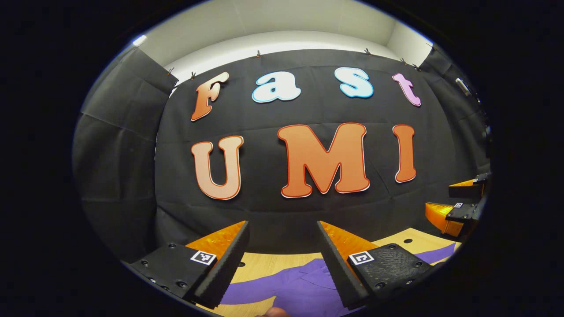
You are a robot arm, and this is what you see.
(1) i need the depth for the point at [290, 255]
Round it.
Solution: 60 cm
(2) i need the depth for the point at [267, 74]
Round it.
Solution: 62 cm
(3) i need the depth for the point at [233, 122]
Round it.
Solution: 62 cm
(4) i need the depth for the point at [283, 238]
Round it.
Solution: 59 cm
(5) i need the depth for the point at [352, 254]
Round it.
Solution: 7 cm
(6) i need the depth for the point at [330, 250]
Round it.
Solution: 9 cm
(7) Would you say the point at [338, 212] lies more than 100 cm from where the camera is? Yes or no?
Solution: no
